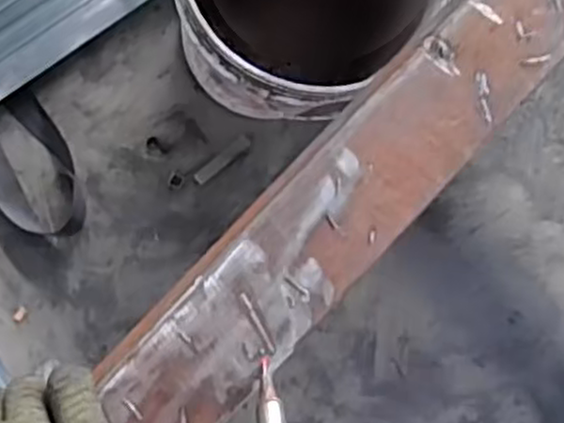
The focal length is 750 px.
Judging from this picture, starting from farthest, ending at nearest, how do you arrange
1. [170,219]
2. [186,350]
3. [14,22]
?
[170,219] > [14,22] > [186,350]

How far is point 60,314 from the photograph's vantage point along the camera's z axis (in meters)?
1.098

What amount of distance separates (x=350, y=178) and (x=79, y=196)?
26.04 inches

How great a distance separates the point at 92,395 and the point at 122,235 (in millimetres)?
660

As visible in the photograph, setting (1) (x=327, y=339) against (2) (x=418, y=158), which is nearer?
(2) (x=418, y=158)

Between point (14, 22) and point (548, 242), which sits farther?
point (548, 242)

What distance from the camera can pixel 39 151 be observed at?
1.082m

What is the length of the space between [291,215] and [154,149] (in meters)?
0.652

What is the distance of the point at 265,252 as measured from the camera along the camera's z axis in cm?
49.2

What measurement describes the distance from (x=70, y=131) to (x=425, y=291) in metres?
0.589

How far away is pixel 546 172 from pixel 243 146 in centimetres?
47.4

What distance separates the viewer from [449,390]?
119.5 centimetres

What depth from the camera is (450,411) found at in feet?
3.922

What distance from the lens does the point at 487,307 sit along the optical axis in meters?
1.200

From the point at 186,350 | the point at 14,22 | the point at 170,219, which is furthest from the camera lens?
the point at 170,219

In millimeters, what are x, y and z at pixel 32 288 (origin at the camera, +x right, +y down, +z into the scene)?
(-369, 112, 1090)

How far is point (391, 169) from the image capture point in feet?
1.667

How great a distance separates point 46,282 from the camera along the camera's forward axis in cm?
109.3

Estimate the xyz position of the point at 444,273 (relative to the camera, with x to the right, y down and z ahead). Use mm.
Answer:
(245, 92, 1183)

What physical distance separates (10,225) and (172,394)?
689 millimetres

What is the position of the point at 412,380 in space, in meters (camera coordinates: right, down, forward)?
(0.194, 0.255, 1.184)

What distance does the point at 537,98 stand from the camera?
1202 millimetres

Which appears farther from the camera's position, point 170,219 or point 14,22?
point 170,219
